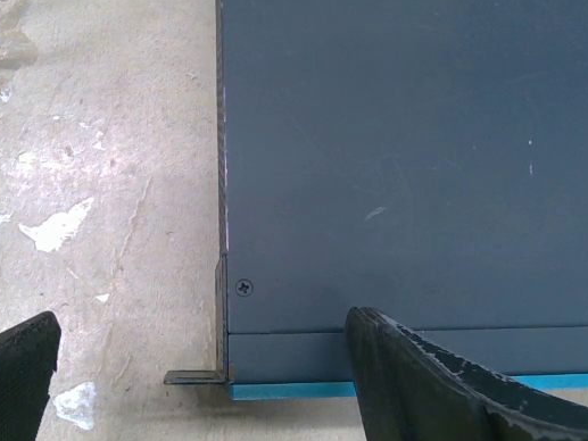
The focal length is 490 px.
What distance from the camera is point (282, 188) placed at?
16.6 cm

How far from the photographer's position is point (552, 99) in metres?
0.20

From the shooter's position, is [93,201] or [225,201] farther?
[93,201]

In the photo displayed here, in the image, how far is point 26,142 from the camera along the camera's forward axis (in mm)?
195

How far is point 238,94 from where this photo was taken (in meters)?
0.17

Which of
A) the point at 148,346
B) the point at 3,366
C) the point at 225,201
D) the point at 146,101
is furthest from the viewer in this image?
the point at 146,101

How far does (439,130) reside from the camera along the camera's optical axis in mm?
183

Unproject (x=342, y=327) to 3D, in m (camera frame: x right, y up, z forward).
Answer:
(0.015, -0.034, 0.158)

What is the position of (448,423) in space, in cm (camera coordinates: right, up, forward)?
(2.6, -3.5, 8.5)

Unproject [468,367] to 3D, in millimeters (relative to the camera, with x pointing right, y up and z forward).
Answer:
(34, -29, 100)

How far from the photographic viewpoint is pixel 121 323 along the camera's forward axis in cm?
18.5

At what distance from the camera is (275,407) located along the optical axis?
19.0 centimetres

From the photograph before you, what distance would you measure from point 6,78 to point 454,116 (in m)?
0.18

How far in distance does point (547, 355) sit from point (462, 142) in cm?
7.7

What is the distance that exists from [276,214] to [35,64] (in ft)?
0.43

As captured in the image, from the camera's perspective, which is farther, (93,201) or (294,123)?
(93,201)

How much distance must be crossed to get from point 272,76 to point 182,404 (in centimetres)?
12.7

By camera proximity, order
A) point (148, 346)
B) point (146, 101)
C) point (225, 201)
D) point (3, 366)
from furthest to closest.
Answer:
point (146, 101) → point (148, 346) → point (225, 201) → point (3, 366)

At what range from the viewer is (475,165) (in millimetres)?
182

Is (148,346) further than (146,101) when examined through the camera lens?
No

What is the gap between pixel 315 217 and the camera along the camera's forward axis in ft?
0.54

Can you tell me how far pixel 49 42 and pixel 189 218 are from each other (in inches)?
4.01

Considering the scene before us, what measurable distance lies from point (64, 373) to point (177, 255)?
63 millimetres
